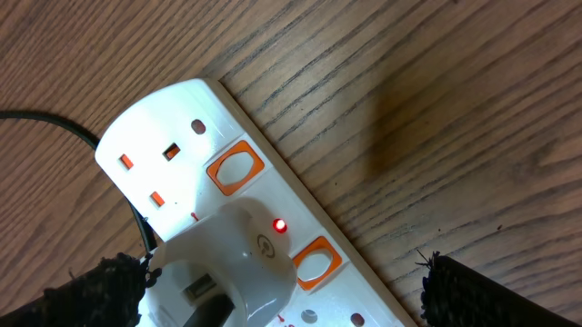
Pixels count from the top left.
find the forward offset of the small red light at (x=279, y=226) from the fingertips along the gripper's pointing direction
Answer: 3.2 cm from the fingertips.
